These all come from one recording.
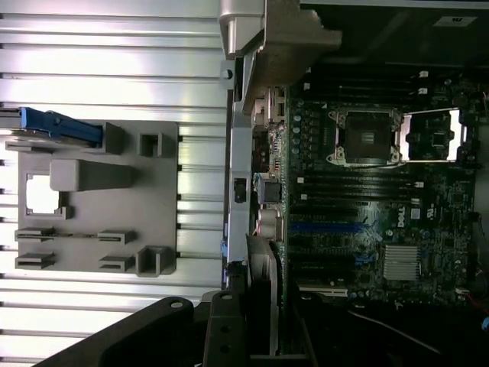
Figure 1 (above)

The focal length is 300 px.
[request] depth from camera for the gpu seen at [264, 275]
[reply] ~128mm
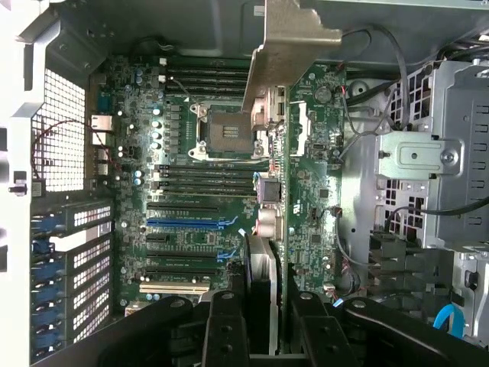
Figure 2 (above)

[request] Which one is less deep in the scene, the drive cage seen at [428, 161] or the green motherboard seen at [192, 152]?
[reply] The drive cage
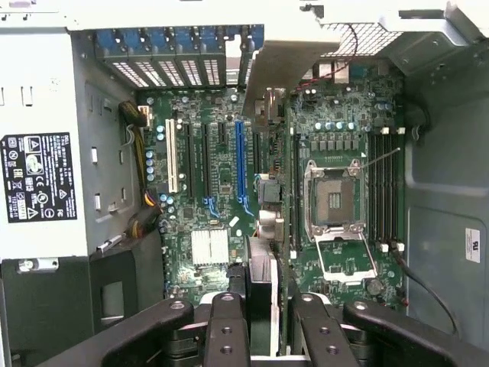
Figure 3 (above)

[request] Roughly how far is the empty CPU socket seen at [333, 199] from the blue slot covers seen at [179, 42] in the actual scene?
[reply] ~250mm
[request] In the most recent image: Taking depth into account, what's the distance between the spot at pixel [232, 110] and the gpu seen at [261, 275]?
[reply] ~277mm
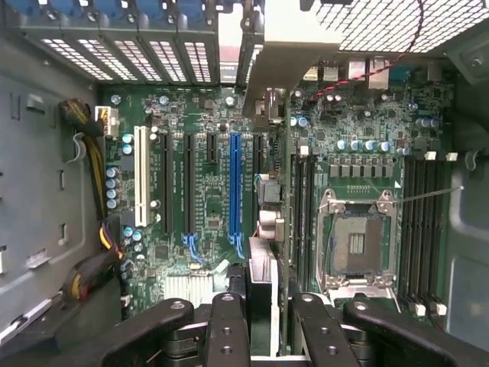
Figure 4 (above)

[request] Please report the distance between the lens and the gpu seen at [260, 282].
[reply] ~117mm
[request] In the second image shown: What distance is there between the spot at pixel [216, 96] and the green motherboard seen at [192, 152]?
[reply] ~76mm
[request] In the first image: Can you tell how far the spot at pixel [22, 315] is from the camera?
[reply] ~425mm
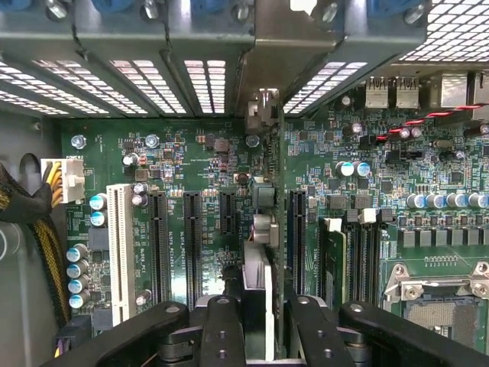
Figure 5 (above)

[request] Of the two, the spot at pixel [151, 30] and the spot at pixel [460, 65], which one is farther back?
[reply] The spot at pixel [460, 65]
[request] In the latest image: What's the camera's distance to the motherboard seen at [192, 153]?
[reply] ~177mm
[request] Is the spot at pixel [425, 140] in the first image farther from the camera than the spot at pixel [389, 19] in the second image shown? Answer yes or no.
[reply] Yes
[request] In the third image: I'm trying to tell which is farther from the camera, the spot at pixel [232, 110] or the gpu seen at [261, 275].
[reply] The spot at pixel [232, 110]
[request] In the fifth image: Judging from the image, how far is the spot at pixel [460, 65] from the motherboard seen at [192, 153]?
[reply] ~147mm
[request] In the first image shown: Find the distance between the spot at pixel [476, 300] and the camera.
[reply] ~386mm
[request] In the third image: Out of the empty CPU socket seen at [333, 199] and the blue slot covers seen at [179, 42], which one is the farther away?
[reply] The empty CPU socket
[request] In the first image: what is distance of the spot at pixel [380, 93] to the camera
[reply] ~379mm
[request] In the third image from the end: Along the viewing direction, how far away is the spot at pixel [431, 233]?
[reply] ~334mm
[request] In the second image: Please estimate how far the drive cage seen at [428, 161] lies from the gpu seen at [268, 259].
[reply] ~258mm
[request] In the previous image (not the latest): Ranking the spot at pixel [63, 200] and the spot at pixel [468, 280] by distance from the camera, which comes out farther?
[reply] The spot at pixel [468, 280]
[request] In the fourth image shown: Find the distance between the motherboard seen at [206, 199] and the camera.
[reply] ~274mm
